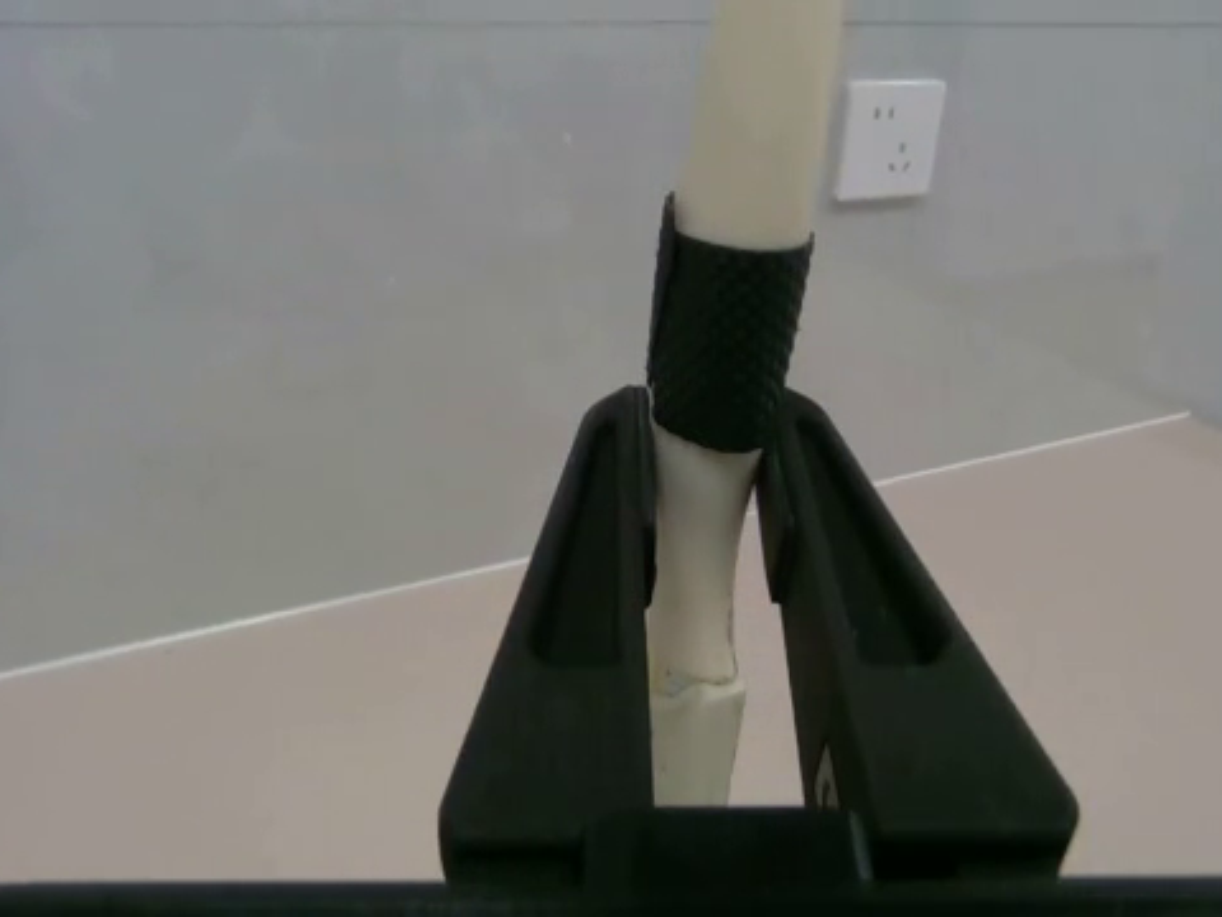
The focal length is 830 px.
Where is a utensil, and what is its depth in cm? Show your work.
Location: (742, 332)
Edge pixels: (651, 388), (774, 406)
Size in the image = √((774 - 651)² + (406 - 388)²) = 124 px
Real size ≈ 1.6 cm
Distance from the camera = focal length × real size / size in the image = 830 × 1.6 / 124 = 10.7 cm
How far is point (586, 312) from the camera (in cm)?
47.3
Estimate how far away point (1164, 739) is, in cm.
41.9
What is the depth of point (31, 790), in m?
0.393
